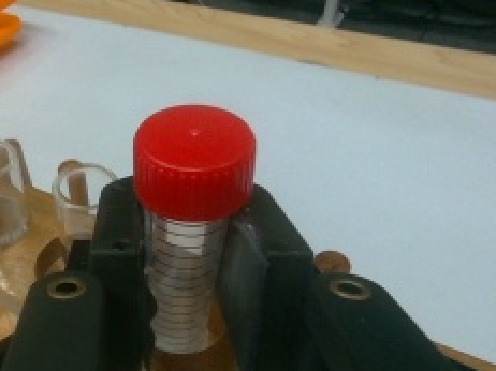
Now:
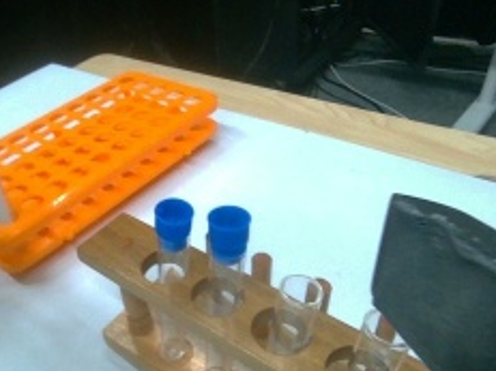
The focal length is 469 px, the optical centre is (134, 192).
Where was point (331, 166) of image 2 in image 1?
[147, 59]
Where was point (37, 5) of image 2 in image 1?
out of view
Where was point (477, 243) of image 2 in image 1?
on the gripper
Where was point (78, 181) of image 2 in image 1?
out of view
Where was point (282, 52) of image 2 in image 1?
out of view
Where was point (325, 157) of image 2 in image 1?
[141, 51]
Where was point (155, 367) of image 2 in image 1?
out of view
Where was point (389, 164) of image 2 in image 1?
[206, 52]
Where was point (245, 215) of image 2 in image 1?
out of view
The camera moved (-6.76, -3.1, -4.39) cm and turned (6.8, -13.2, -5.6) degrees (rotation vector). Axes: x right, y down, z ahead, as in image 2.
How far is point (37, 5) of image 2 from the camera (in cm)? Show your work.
Same point in image 1: out of view, so can't triangulate
Depth ≈ 141.7 cm
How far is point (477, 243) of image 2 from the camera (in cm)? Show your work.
Same point in image 1: it moves with the camera, so can't triangulate
Depth ≈ 6.9 cm
